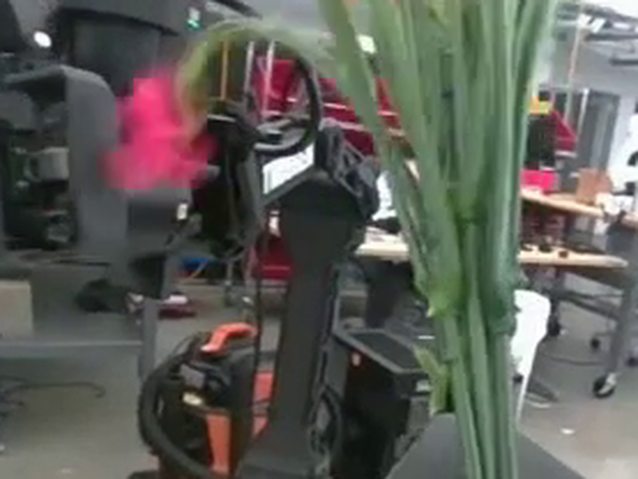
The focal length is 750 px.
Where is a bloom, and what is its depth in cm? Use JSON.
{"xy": [157, 116], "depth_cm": 33.2}
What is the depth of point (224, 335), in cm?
223.5
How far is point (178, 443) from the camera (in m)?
2.138
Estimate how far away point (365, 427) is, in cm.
253.3
